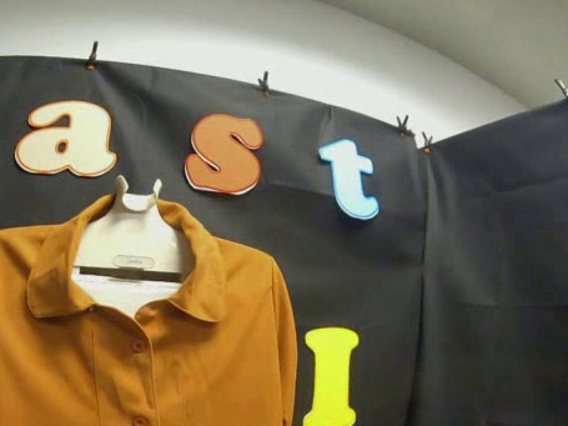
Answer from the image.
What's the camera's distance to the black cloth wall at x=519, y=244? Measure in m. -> 1.06 meters
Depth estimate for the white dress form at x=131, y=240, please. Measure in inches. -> 18 inches
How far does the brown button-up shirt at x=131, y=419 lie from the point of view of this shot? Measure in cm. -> 36 centimeters
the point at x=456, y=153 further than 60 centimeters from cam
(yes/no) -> yes
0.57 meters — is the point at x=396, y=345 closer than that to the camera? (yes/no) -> no
